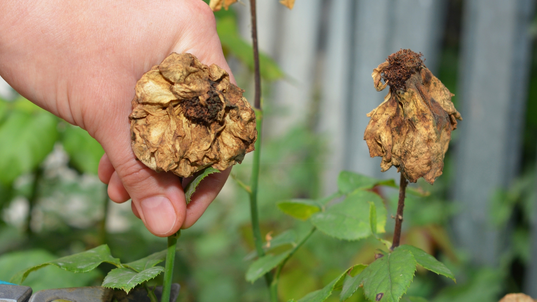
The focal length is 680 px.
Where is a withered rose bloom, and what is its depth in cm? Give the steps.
Position in the image: (410, 118)
Edge pixels: (403, 49), (416, 180)
Size in pixels = √((416 - 403)² + (180 - 49)²) = 132 px
True size ≈ 5.3 cm
Distance = focal length × true size / size in pixels = 680 × 5.3 / 132 = 27.3 cm
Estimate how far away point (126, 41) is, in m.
0.32
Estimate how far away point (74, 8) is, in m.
0.32
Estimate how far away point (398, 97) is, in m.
0.27
